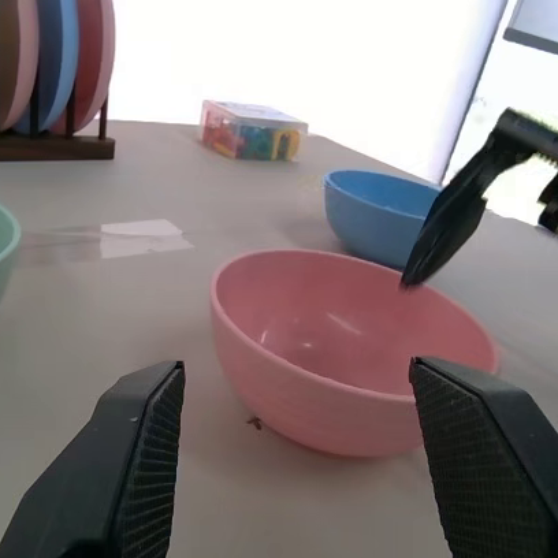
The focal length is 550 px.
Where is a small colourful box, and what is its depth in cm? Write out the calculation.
Location: (240, 130)
Edges: (203, 128), (301, 136)
Span in the image = sqrt((301 - 203)^2 + (136 - 128)^2) = 98 px
Physical span ≈ 13.3 cm
Distance = focal length * physical span / span in the image = 550 * 13.3 / 98 = 74.6 cm
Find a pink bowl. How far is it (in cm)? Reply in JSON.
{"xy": [317, 334], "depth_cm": 30.9}
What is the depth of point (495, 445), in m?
0.070
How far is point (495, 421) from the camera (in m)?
0.071
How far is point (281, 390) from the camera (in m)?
0.206
